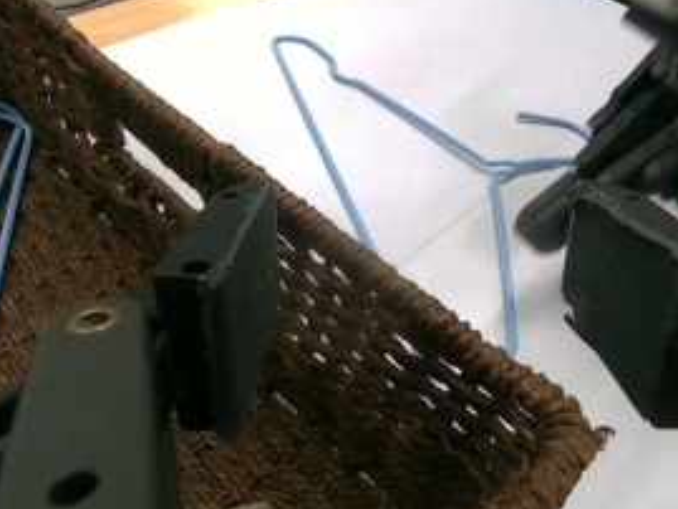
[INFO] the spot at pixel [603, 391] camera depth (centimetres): 25.7
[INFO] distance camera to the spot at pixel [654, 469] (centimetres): 23.2
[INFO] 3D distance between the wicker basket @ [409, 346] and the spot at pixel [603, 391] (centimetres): 15.4
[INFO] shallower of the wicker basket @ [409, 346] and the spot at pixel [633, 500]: wicker basket @ [409, 346]
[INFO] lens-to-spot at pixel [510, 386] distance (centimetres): 13.2
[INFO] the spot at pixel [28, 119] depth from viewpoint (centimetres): 34.1
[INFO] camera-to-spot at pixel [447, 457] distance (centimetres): 16.8
